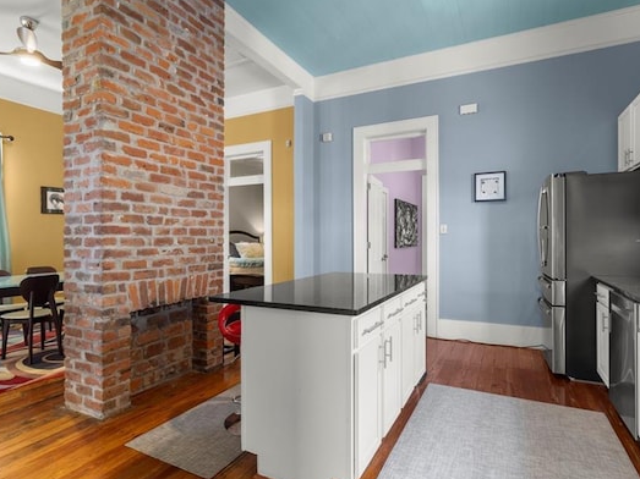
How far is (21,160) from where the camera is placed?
5196mm

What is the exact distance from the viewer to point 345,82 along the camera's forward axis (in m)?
4.87

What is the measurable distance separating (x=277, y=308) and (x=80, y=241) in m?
1.56

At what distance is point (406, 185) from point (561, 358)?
428 cm

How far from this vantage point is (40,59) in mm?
3493

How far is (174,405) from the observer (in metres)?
2.61

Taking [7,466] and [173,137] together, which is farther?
[173,137]

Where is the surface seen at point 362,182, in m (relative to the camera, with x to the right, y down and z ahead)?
(0.53, -0.71, 4.80)

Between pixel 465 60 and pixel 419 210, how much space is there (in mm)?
3558

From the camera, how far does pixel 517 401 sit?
106 inches

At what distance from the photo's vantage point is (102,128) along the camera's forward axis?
237 centimetres

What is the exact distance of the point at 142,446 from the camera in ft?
6.87

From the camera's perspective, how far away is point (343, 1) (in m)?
3.43

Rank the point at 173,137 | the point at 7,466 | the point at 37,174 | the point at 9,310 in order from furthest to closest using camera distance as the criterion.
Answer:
the point at 37,174 → the point at 9,310 → the point at 173,137 → the point at 7,466

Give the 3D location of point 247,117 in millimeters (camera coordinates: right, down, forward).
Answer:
(-1069, -1794, 5619)

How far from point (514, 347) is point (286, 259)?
2940 millimetres

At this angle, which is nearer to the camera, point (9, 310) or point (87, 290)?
point (87, 290)

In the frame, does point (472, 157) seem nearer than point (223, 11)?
No

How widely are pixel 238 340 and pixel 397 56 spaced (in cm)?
372

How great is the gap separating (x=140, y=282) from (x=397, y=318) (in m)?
1.73

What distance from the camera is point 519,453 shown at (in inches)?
80.9

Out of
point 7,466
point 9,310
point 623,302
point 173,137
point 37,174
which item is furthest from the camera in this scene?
point 37,174

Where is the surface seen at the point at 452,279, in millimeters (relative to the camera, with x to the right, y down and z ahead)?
(1472, 444, 4298)
